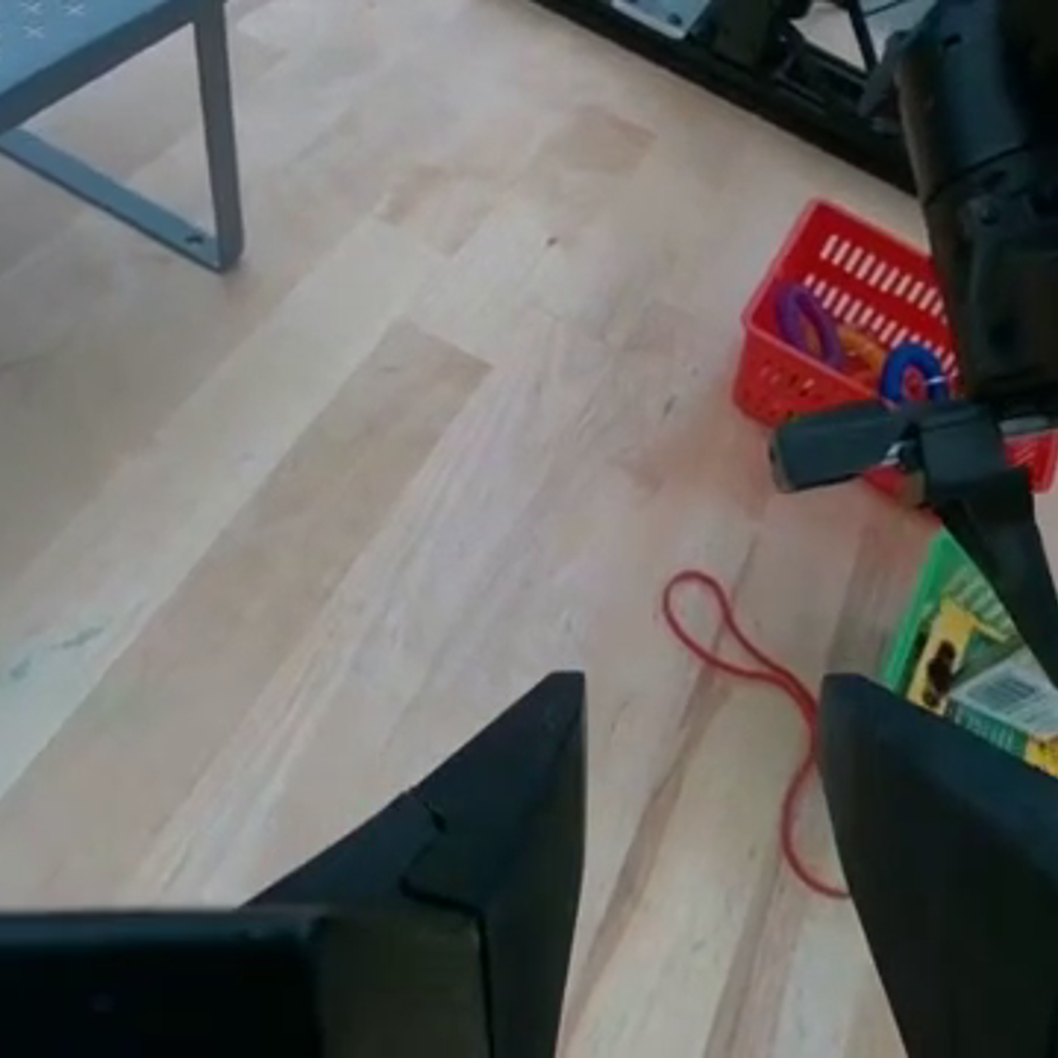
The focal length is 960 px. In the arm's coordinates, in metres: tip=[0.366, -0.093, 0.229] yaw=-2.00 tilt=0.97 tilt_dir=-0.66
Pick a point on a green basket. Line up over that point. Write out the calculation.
Green basket: at (947, 583)
Where the gripper would land: (414, 993)
Gap right in the picture ≈ 0.185 m
Gap up in the picture ≈ 0.151 m
Picture right, in the arm's axes = (cos(yaw), sin(yaw)) = (cos(-2.00), sin(-2.00)) = (-0.416, -0.909)
Picture up, in the arm's axes = (-sin(yaw), cos(yaw)) = (0.909, -0.416)
Move = gap right × picture right + gap up × picture up = 0.185 × (-0.416, -0.909) + 0.151 × (0.909, -0.416) = (0.060, -0.231) m
Target = tip + move = (0.366, -0.093) + (0.060, -0.231) = (0.426, -0.324) m
Distance to move = √(0.060² + (-0.231)²) = 0.239 m
Lined up before the move (within 0.02 m)? 0.239 ≥ 0.02, so no
